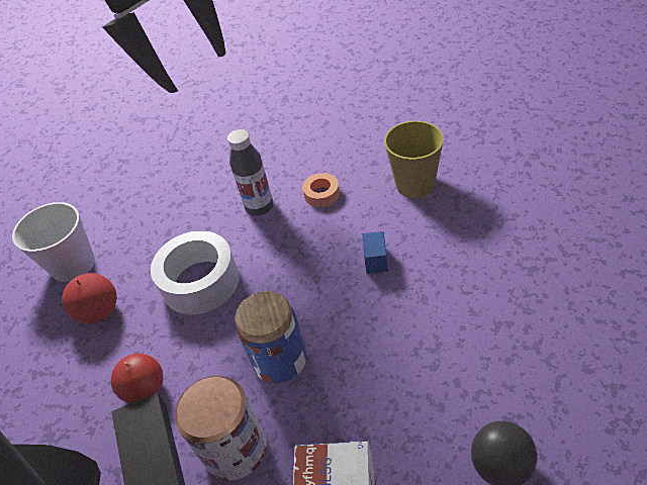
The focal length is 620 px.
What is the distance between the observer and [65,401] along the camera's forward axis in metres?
0.791

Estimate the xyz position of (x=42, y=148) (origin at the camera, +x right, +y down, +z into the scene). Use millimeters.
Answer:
(-509, -172, 1150)

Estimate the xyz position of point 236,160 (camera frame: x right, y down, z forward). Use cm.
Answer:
(-12.4, -11.7, 88.5)

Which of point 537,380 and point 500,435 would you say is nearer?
point 500,435

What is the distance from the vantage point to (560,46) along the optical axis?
3.767 feet

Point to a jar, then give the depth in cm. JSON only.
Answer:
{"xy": [271, 336], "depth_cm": 68.9}

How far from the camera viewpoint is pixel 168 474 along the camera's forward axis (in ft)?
2.215

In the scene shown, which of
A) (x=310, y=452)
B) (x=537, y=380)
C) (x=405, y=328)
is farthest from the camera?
(x=405, y=328)

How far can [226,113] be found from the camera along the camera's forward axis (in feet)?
3.761

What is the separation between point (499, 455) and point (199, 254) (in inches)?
19.65

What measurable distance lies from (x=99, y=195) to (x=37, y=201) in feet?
0.346

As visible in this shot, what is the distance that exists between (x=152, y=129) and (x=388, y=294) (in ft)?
1.897

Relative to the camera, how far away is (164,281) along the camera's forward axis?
2.739 ft

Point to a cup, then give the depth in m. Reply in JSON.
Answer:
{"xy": [50, 231], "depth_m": 0.932}

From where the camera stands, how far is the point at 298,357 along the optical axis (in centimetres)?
74.5

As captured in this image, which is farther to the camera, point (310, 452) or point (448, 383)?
point (448, 383)

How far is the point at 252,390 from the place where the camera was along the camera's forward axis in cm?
76.3

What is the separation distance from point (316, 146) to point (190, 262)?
30.1 centimetres

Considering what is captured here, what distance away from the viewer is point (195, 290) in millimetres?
817
